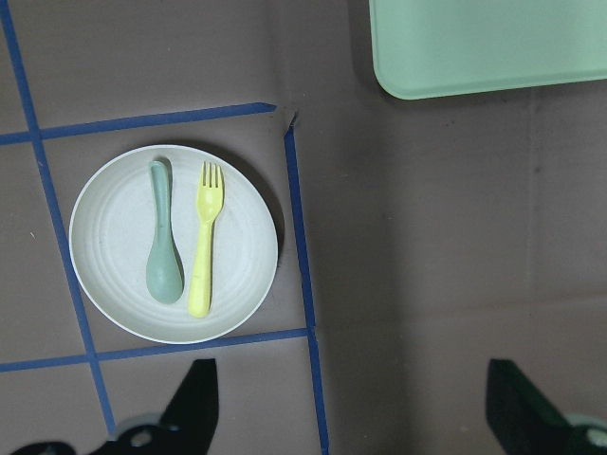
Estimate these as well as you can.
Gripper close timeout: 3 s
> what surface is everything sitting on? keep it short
Gray-brown tabletop with blue tape lines
> Where along the depth axis is the spot at 140,31, counting from the camera? (in cm) Digits only.
40.0
> From where this photo was taken, how far away is the pale-yellow fork at 202,239? (in cm) Digits only.
44.1
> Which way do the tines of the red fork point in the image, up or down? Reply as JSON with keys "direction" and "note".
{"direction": "up", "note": "the fork is yellow, not red"}
> distance from camera to the spot at 424,346? (in cm) Digits only.
49.7
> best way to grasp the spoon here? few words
Pinch across its narrow handle
> From where the camera sits, does the spot at 183,440 lie nearer than the spot at 374,187?
Yes.
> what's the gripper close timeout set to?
The gripper close timeout is 3 s.
